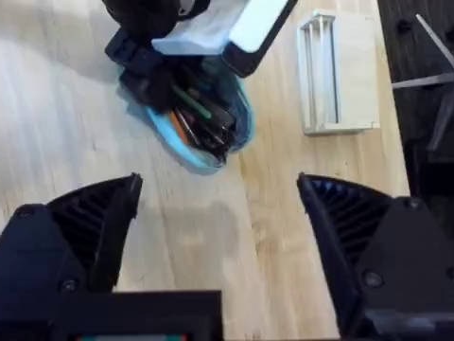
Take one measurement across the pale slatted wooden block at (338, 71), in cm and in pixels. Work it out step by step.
True span ≈ 12.2 cm
Edge pixels: (297, 72), (375, 71)
Span in the image = √((375 - 297)² + (72 - 71)²) = 78 px
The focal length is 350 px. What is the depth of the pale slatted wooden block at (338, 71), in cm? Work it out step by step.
Depth = focal length · true span / span in the image = 350 · 12.2 / 78 = 54.7 cm
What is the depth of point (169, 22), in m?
0.331
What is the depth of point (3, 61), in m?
0.477
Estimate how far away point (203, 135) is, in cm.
50.5
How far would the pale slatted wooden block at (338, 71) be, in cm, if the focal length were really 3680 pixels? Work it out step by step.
Depth = focal length · true span / span in the image = 3680 · 12.2 / 78 = 575.6 cm
